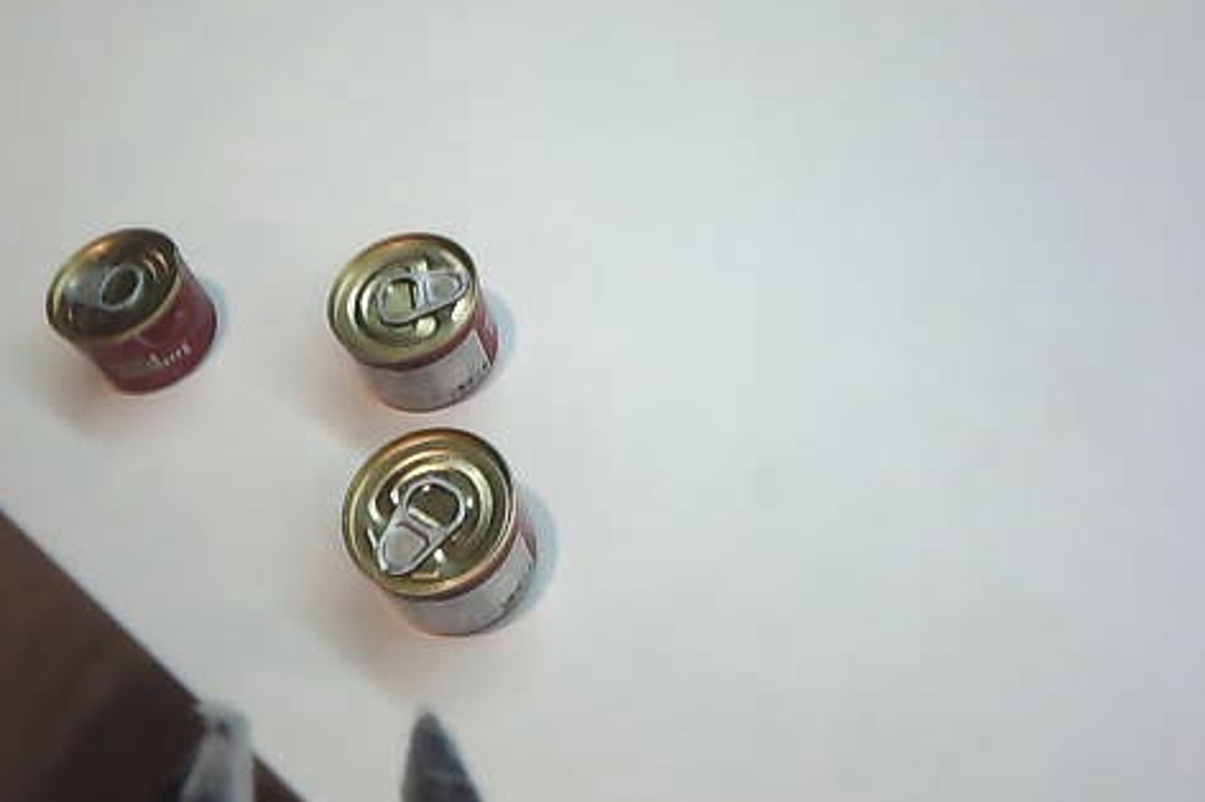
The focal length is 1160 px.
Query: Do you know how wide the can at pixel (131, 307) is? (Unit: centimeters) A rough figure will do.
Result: Approximately 7 centimeters.
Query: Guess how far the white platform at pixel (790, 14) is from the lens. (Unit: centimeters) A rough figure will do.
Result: Its depth is about 49 centimeters.
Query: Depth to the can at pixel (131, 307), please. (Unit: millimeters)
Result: Looks like 431 millimeters.
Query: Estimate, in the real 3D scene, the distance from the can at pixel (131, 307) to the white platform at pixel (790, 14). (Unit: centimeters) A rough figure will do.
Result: Around 29 centimeters, point to point.
